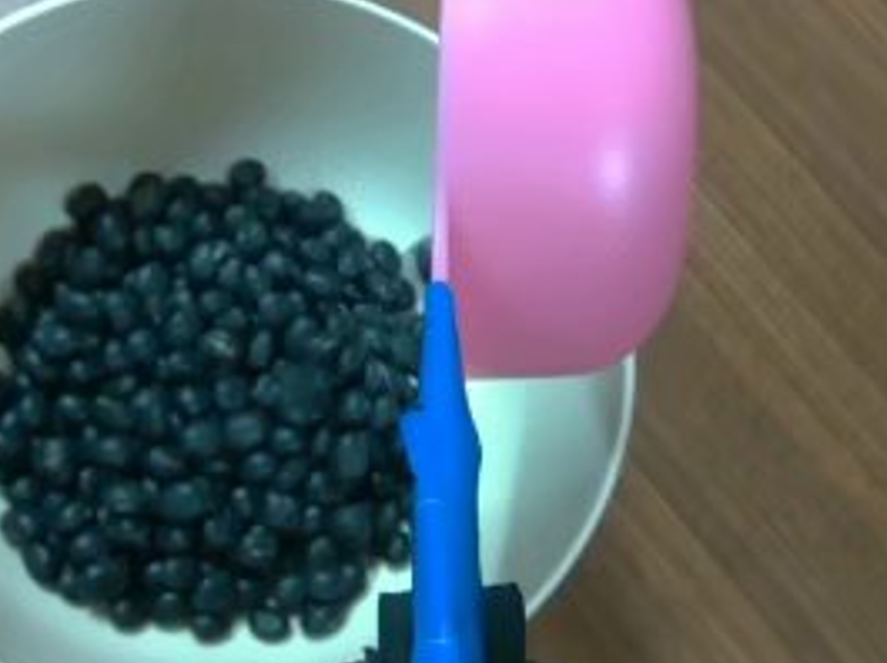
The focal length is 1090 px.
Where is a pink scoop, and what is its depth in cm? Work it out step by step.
Location: (563, 185)
Edge pixels: (441, 128), (695, 133)
Apparent span = sqrt((695 - 441)**2 + (133 - 128)**2) = 254 px
Physical span ~ 3.5 cm
Distance from the camera = focal length * physical span / apparent span = 1090 * 3.5 / 254 = 15.0 cm
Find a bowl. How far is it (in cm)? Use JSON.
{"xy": [185, 71], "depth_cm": 26.8}
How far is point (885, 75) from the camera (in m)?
0.43
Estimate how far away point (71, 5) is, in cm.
23.8
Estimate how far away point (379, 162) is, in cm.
28.8
